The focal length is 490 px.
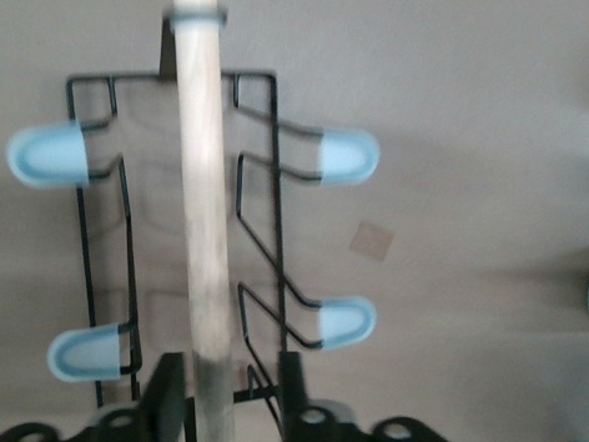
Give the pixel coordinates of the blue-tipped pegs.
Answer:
(345, 156)

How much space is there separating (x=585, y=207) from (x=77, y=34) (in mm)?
405

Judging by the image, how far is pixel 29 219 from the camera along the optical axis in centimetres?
29.7

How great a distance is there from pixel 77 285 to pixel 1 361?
7.1 centimetres

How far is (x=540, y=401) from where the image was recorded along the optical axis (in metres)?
0.433

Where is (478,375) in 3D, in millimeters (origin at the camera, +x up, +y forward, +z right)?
(-126, 411, 150)

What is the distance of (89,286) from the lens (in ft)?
1.024

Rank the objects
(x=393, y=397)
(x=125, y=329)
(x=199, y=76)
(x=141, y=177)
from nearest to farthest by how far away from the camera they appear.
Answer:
1. (x=199, y=76)
2. (x=125, y=329)
3. (x=141, y=177)
4. (x=393, y=397)

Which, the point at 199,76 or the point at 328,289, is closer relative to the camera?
the point at 199,76

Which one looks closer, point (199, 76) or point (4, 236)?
point (199, 76)

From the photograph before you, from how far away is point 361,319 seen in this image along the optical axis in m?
0.281

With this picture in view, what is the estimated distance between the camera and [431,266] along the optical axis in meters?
0.380

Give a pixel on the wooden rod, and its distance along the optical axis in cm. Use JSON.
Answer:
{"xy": [202, 204], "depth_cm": 14.4}

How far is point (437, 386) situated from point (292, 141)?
0.231 meters

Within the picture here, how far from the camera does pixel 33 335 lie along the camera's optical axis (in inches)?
12.26

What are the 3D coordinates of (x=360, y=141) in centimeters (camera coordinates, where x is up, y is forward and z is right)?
(5.3, 32.3, 4.3)

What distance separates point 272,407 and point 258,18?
27.5cm

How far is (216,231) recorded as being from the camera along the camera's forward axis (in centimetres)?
14.7

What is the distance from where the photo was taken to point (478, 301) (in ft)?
1.304
